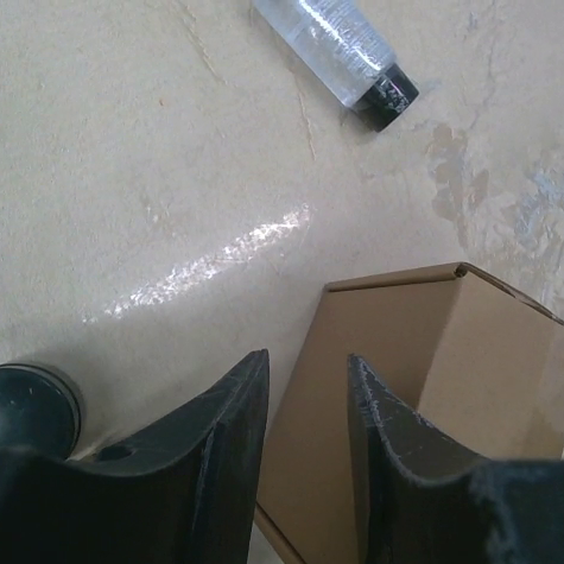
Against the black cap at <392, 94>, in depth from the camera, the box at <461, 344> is closer.
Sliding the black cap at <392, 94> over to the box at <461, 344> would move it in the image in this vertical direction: down.
